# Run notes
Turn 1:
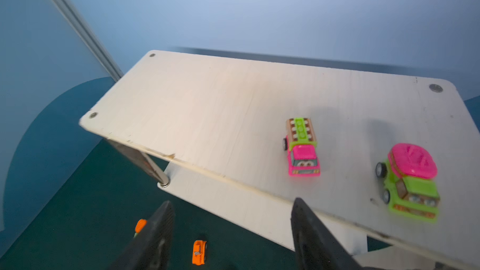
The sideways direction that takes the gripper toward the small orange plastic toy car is left.
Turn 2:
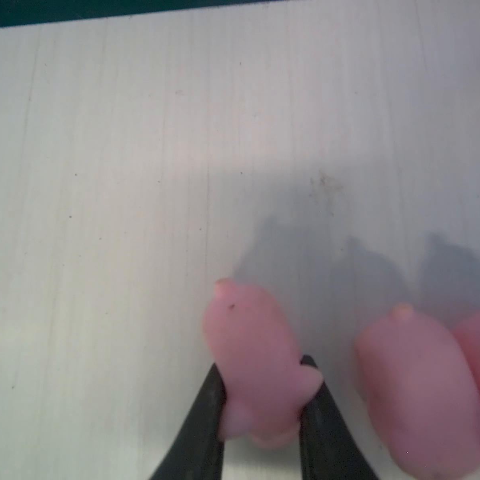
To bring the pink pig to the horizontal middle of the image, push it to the left.
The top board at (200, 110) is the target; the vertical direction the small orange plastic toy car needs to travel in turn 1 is up.
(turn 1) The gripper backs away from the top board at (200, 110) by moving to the right.
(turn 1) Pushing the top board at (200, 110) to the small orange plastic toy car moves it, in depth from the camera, farther
